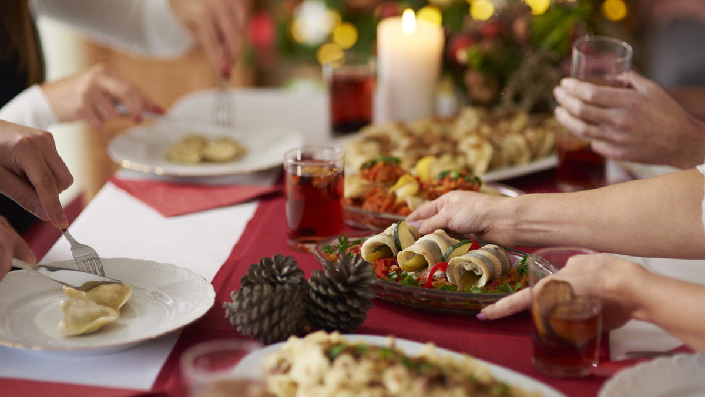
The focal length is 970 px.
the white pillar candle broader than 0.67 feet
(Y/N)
N
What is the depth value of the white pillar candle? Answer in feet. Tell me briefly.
Depth: 4.8 feet.
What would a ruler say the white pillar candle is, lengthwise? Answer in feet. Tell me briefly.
close to 0.5 feet
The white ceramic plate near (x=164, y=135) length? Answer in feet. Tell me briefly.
0.9 feet end to end.
